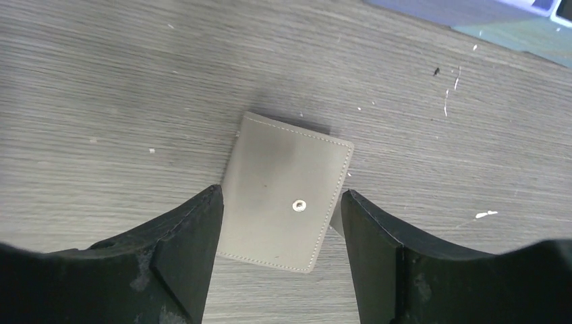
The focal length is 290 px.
How far laterally do the gripper fingers have to travel to be aligned with the card holder at (289, 163) in cm? -> 0.4 centimeters to the right
How far ahead of the fingertips, along the gripper's axis, is the card holder at (289, 163) in cm? -> 4.3 centimeters
